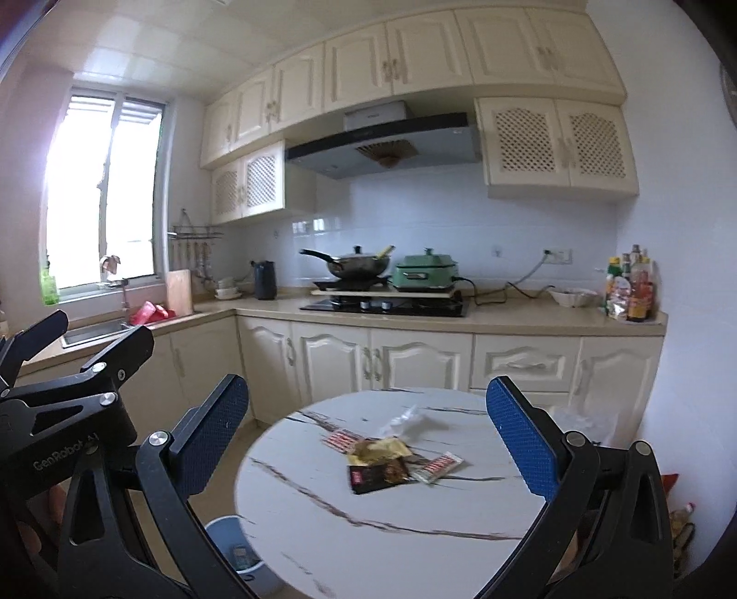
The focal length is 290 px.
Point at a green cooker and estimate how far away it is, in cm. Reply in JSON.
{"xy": [428, 271], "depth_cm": 105.5}
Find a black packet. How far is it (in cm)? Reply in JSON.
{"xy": [364, 479], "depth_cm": 35.9}
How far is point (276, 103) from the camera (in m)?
1.312
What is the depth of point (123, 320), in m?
1.138
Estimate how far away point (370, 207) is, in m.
1.607
